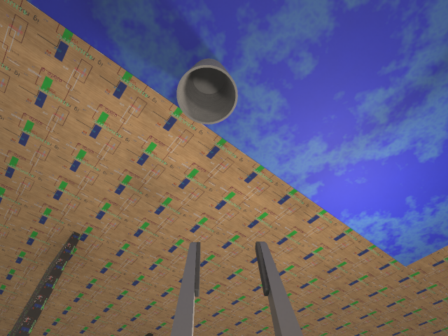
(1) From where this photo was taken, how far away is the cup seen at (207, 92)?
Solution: 0.438 m
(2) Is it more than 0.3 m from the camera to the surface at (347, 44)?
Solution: Yes
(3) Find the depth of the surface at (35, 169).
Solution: 1.395 m
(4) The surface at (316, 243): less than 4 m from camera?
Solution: Yes
